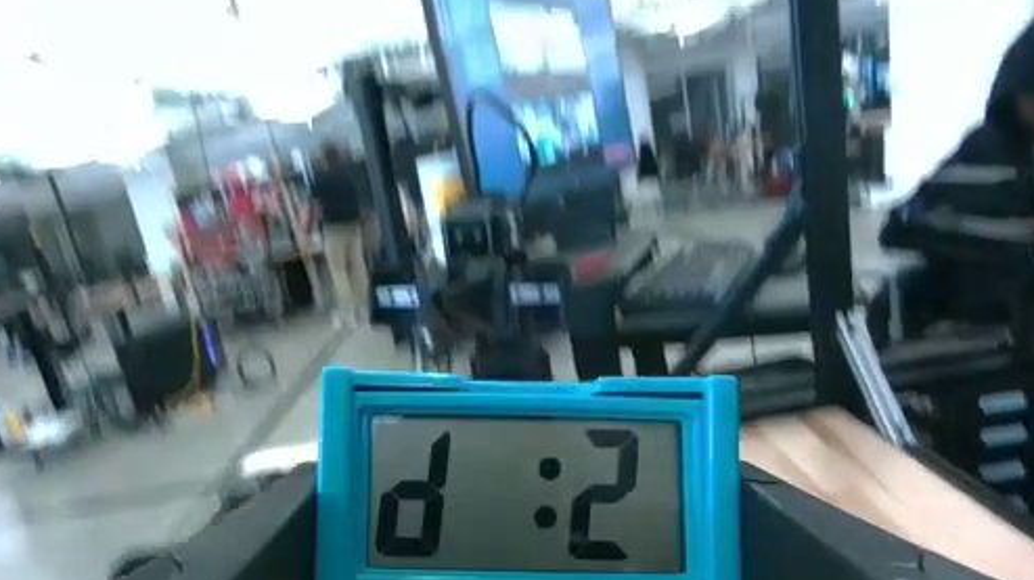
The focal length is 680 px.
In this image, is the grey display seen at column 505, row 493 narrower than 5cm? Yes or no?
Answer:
yes
